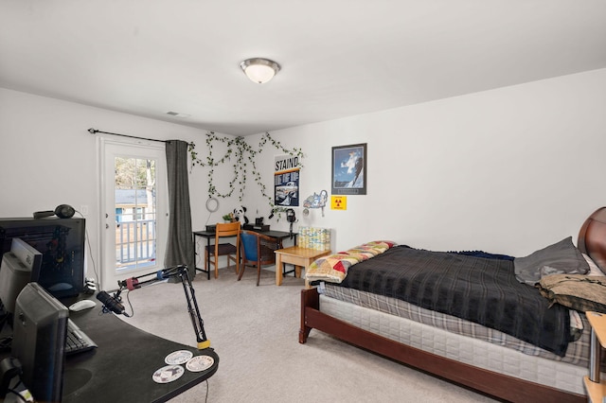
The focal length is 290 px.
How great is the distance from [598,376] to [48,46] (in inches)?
162

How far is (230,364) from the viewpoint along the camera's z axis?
230 centimetres

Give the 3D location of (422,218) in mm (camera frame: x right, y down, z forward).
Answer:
(1439, 199, 3502)

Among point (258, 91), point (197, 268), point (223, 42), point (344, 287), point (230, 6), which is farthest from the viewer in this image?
point (197, 268)

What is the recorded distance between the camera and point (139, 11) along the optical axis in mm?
1796

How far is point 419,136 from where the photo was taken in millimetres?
3512

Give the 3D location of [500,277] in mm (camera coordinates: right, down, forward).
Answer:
(1550, 598, 2289)

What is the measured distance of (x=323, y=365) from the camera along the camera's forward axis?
7.55 feet

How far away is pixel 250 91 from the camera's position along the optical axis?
311cm

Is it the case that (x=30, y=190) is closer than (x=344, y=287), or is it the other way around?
(x=344, y=287)

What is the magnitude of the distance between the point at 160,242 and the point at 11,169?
6.17 feet

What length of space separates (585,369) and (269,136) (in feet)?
15.0

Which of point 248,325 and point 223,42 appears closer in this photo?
point 223,42

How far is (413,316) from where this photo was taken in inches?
86.6

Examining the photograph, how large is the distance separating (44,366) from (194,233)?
4138mm

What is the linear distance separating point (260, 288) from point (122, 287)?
296cm

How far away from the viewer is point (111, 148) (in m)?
3.91

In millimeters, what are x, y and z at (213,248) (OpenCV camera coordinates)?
(-1493, 782, 4863)

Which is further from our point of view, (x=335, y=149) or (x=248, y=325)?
(x=335, y=149)

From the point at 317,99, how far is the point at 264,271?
3.01m

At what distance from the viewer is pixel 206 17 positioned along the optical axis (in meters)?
1.85

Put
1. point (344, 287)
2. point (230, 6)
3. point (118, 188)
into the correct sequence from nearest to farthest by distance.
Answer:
point (230, 6), point (344, 287), point (118, 188)

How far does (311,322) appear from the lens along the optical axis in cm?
263
